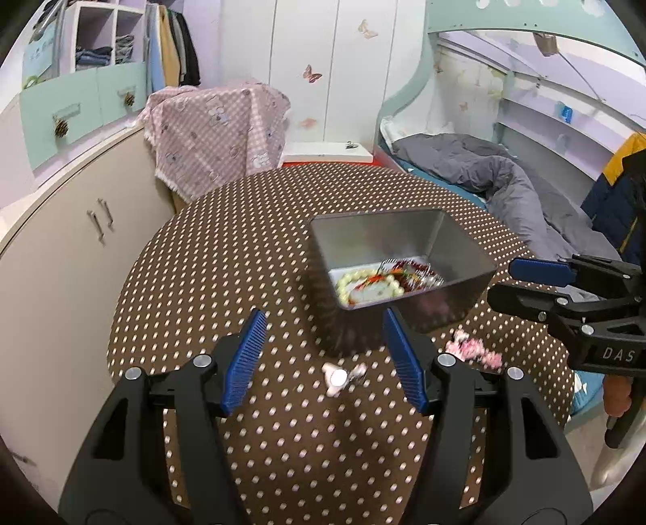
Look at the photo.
distance the dotted table at column 202, row 291 and pixel column 425, row 272
Options: 0.109 metres | 0.222 metres
Answer: 0.222 metres
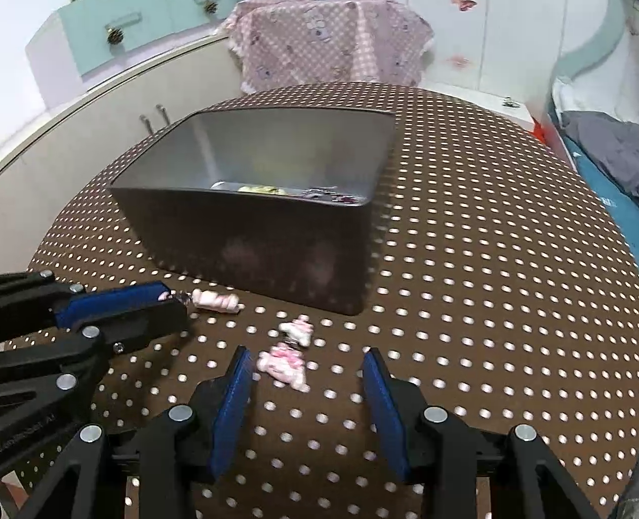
distance pixel column 177, row 47 and pixel column 126, row 184
Options: 0.969 metres | 1.590 metres | 0.591 metres
Answer: 0.969 metres
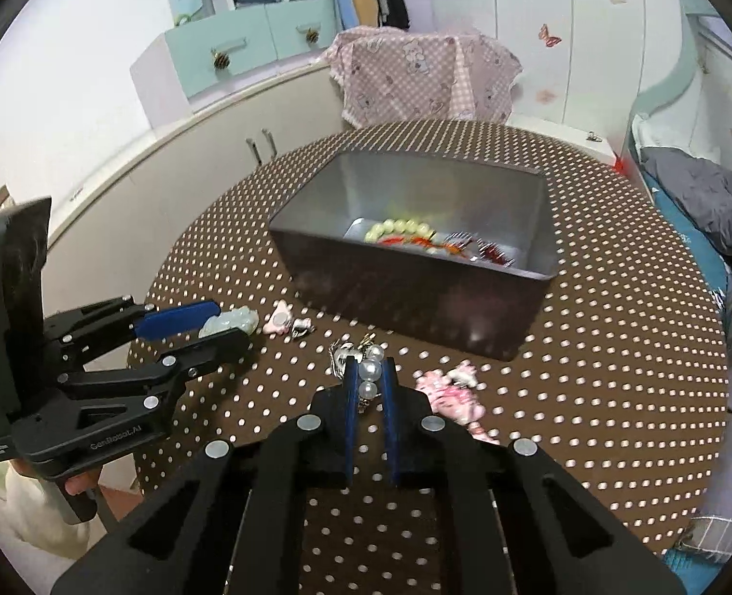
distance pixel column 183, row 84 and the dark box at column 417, row 286
Options: 0.875 metres | 0.412 metres | 1.859 metres
Answer: 0.875 metres
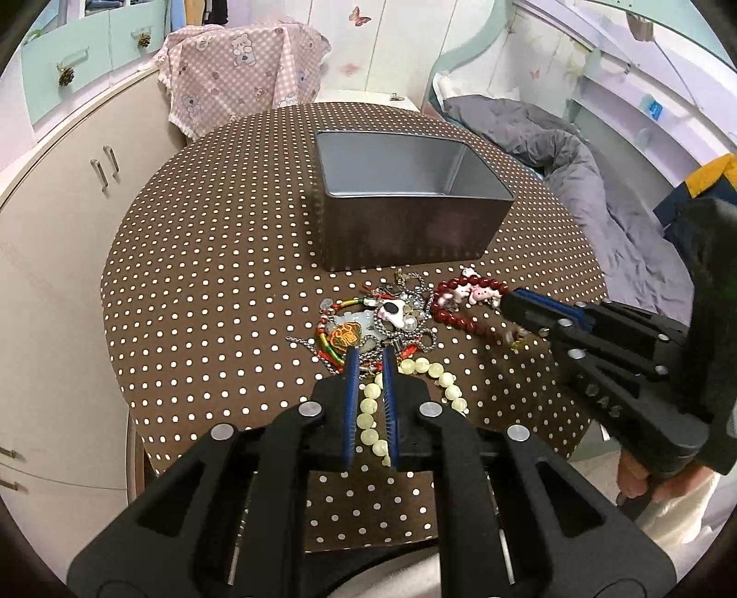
distance the grey open tin box at column 406, row 203 and the polka-dot table at column 207, row 285
Options: 0.069 metres | 0.146 metres
Answer: 0.146 metres
